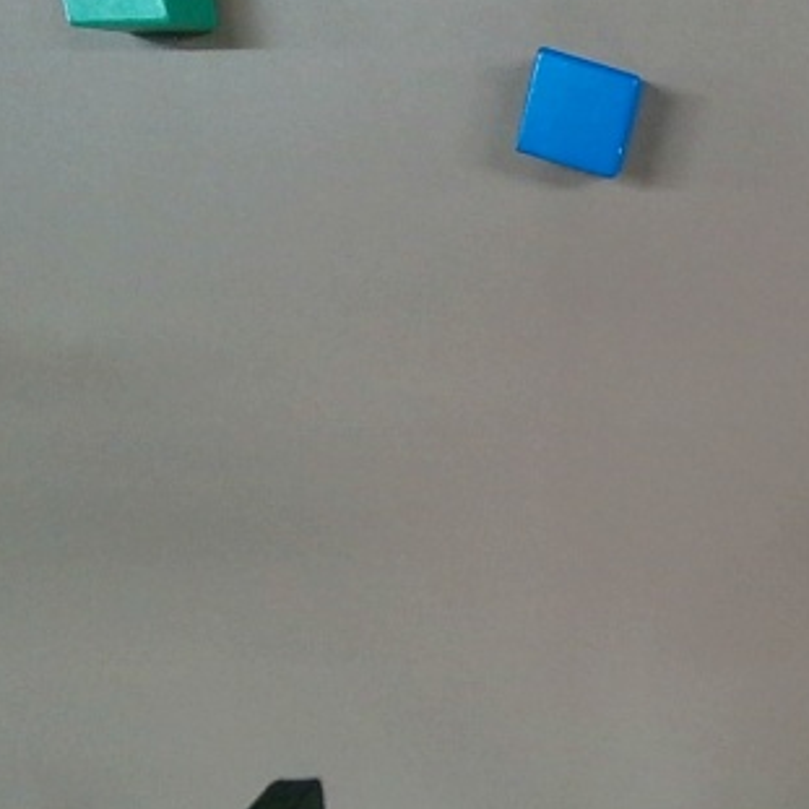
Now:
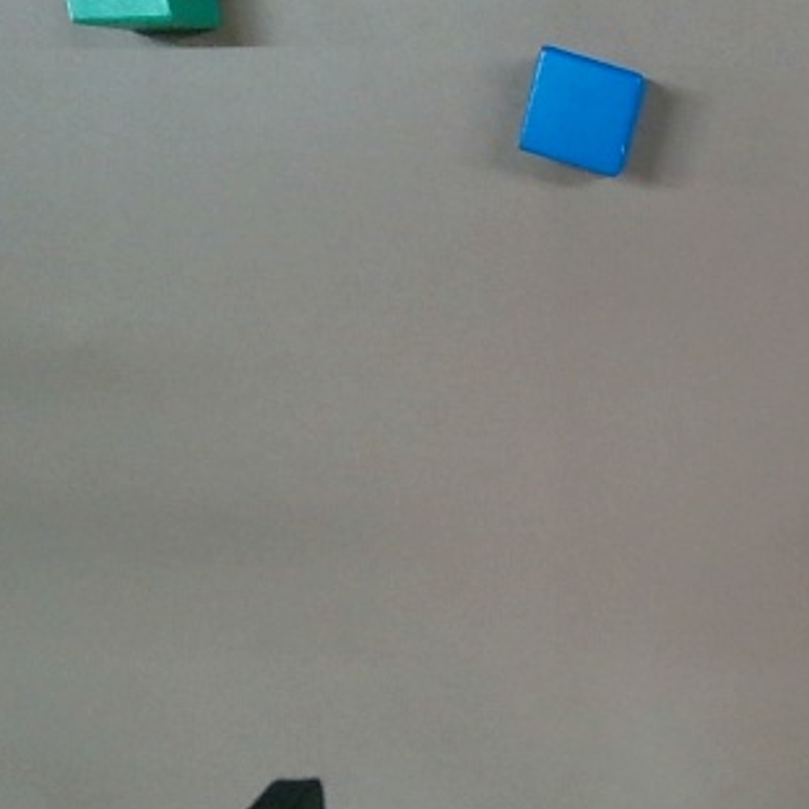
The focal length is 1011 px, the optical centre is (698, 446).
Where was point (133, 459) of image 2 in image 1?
[132, 461]
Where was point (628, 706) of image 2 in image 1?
[626, 707]
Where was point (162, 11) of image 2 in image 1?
[159, 14]
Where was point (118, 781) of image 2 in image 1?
[116, 783]
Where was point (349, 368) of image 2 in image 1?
[347, 369]
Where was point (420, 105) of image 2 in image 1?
[417, 107]
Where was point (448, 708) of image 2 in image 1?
[447, 710]
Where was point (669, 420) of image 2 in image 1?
[667, 421]
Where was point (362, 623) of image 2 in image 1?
[361, 624]
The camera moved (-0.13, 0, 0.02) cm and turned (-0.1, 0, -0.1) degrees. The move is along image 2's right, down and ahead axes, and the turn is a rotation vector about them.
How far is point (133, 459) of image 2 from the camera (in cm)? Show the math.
Same point in image 1: (132, 461)
Lens distortion: small
Without the rotation = (132, 461) rotated by (0.1, 0, 0.1) degrees = (132, 458)
Shift in x = 132 - 133 = -1 px, too small to triangulate
Depth: about 58.8 cm
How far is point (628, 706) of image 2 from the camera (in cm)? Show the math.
Same point in image 1: (626, 707)
Lens distortion: small
Without the rotation = (626, 707) rotated by (0.1, 0, 0.1) degrees = (626, 705)
Shift in x = 626 - 628 = -2 px, too small to triangulate
Depth: about 63.2 cm
